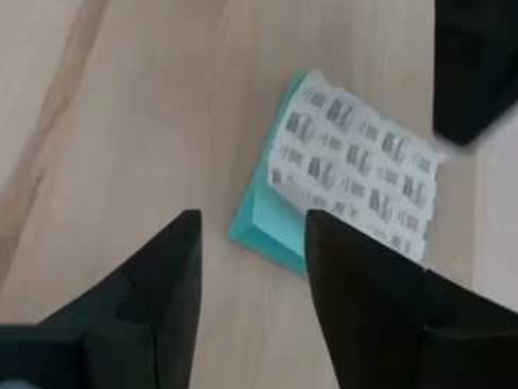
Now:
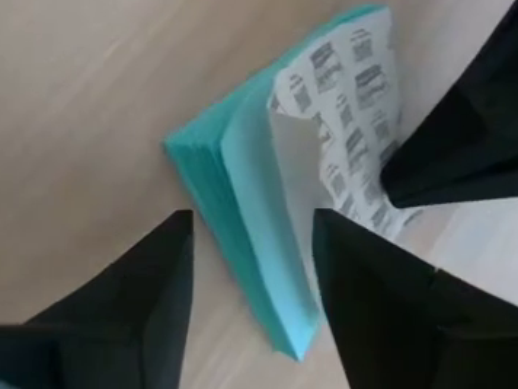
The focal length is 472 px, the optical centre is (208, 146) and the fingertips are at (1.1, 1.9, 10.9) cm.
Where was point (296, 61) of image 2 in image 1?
[277, 139]
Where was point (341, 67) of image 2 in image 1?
[311, 119]
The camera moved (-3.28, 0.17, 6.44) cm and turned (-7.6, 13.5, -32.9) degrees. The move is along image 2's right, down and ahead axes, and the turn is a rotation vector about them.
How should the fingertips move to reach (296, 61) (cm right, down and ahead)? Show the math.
Same point in image 1: (277, 139)
Lens distortion: small
Corrected for the turn = (277, 139) rotated by (7.6, -13.5, 32.9) degrees = (182, 87)
Disparity in x = 182 - 296 = -114 px
Pixels from centre = 182 - 208 = -26 px
Depth = (focal length * move right - pixels from centre * move ahead) / disparity = (472 * (-3.28) - (-26) * 6.44) / (-114) = (-1548.16 - (-167.44)) / (-114) = -1380.72 / (-114) = 12.1 cm
Right of the camera = (x - centre x) * depth / focal length = (296 - 208) * 12.1 / 472 = 2.3 cm
Down from the camera = (y - centre y) * depth / focal length = (61 - 146) * 12.1 / 472 = -2.2 cm
From the fingertips = (right, down, depth) - fingertips = (2.3, -2.2, 12.1) - (1.1, 1.9, 10.9) = (1.2, -4.1, 1.2) cm
Between the fingers? no
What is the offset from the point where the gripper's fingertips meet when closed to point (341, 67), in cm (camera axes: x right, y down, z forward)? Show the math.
Same point in image 1: (311, 119)
Lens distortion: small
Corrected for the turn = (311, 119) rotated by (7.6, -13.5, 32.9) degrees = (220, 89)
Disparity in x = 220 - 341 = -121 px
Pixels from centre = 220 - 208 = 12 px
Depth = (focal length * move right - pixels from centre * move ahead) / disparity = (472 * (-3.28) - 12 * 6.44) / (-121) = (-1548.16 - 77.28) / (-121) = -1625.44 / (-121) = 13.4 cm
Right of the camera = (x - centre x) * depth / focal length = (341 - 208) * 13.4 / 472 = 3.8 cm
Down from the camera = (y - centre y) * depth / focal length = (67 - 146) * 13.4 / 472 = -2.2 cm
From the fingertips = (right, down, depth) - fingertips = (3.8, -2.2, 13.4) - (1.1, 1.9, 10.9) = (2.7, -4.1, 2.5) cm
Between the fingers? no
